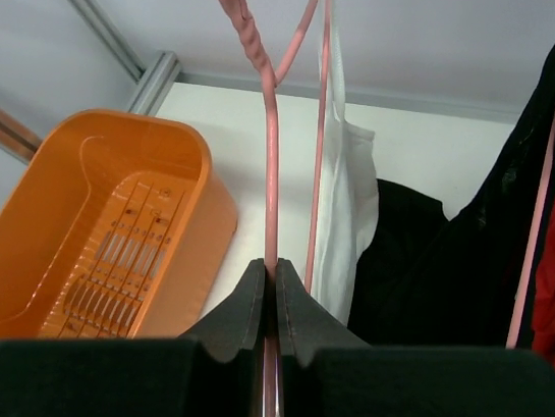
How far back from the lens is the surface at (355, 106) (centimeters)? 65.0 centimeters.
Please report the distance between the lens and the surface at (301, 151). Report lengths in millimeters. 637 millimeters.
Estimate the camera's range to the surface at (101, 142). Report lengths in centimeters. 59.5 centimeters.
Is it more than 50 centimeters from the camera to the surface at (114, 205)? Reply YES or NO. YES.
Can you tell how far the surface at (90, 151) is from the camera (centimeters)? 60.0 centimeters.
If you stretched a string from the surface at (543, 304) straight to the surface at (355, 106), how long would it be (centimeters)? 38.8 centimeters.
